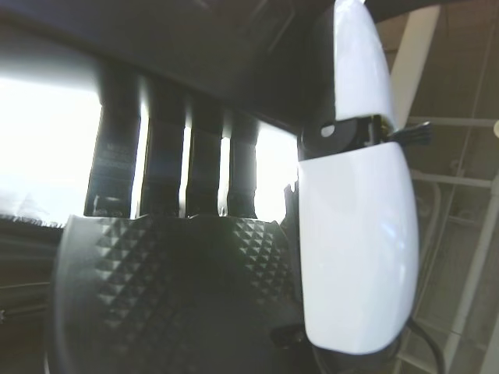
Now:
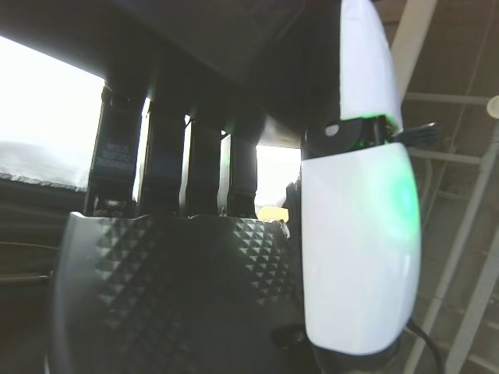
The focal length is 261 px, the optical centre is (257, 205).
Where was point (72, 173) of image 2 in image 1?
[13, 199]
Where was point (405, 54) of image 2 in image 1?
[406, 79]
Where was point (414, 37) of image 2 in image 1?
[414, 62]
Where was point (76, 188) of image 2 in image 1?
[18, 217]
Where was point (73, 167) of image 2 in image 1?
[14, 192]
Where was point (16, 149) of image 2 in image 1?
out of view
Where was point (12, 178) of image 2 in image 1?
out of view
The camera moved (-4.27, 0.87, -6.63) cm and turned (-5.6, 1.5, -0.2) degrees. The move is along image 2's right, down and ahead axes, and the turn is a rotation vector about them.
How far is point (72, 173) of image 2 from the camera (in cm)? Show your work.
In image 1: (13, 199)
Lens distortion: too large to triangulate
Estimated depth ~ 36.0 cm
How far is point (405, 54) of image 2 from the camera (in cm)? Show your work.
In image 1: (406, 79)
Lens distortion: small
Corrected for the turn = (406, 79) rotated by (5.6, -1.5, 0.2) degrees = (405, 49)
Shift in y = 49 - 54 = -5 px, too small to triangulate
Estimated depth ~ 185.1 cm
